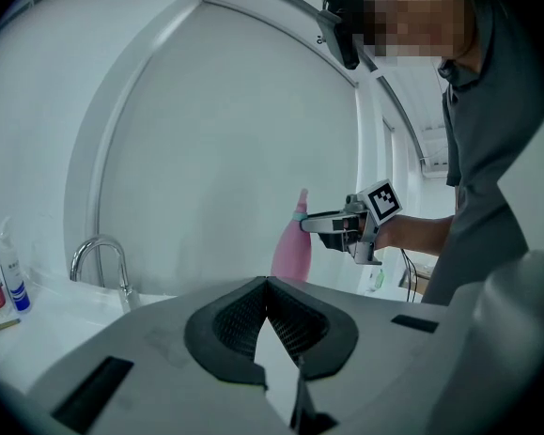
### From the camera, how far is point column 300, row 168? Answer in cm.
It's roughly 78.4 cm from the lens.

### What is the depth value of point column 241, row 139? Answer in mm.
Depth: 598 mm.

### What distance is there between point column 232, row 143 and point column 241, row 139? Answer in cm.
It's about 5.1 cm.

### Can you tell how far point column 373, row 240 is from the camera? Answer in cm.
It's 23.8 cm away.

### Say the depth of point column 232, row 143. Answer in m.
The depth is 0.580 m.

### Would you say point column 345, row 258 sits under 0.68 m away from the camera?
no

